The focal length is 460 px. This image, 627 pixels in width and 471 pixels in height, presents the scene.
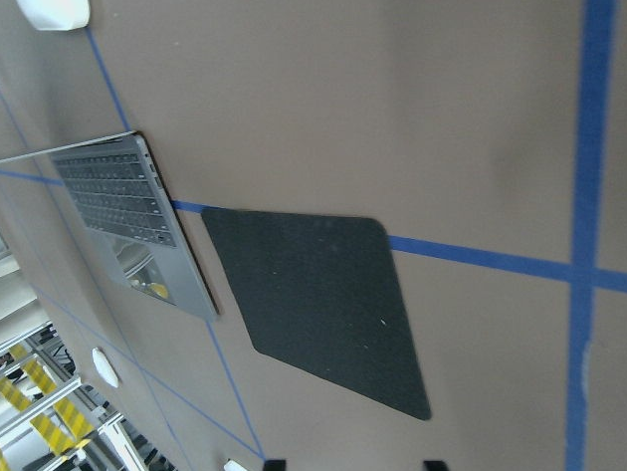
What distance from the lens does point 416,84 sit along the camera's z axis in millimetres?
209

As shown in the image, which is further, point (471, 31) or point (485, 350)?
point (485, 350)

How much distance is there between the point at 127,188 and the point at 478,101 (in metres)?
0.40

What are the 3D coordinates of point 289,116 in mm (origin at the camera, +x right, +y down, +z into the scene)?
(-15, -72, 278)

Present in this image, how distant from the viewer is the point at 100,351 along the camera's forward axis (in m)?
1.13

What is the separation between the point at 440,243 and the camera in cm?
24.3

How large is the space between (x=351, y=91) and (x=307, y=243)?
12.2 centimetres

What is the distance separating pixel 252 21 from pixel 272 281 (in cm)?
20.3

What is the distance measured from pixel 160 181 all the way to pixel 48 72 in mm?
208

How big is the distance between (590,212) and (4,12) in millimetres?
622

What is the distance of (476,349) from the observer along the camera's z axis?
0.26 metres

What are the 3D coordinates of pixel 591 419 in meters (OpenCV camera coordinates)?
(0.141, 0.094, 0.232)

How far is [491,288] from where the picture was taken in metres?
0.23

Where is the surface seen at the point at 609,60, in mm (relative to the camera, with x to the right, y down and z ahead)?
(101, -60, 155)

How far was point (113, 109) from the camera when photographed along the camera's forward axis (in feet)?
1.44

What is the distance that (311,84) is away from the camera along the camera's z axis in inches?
9.99

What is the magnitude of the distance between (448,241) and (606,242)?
0.238ft

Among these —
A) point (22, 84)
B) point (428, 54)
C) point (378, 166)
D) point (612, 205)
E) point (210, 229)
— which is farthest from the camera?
point (22, 84)

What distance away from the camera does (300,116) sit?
0.27 metres

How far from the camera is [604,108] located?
16.3 centimetres

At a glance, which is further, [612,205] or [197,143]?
[197,143]

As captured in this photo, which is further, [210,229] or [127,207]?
[127,207]

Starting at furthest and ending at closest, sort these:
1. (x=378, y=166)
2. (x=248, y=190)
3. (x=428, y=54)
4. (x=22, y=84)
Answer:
(x=22, y=84), (x=248, y=190), (x=378, y=166), (x=428, y=54)
